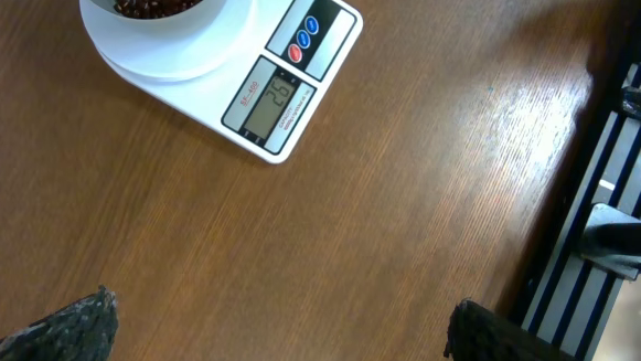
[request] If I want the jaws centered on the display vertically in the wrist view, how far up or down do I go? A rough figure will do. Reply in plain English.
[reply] Looks like 12 millimeters up.
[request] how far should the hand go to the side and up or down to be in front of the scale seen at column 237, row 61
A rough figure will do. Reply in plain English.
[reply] About 42 millimeters to the left and 38 millimeters up.
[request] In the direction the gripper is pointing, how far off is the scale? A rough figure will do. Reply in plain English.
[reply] 243 millimeters ahead.
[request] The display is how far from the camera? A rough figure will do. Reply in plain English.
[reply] 300 millimeters, roughly.
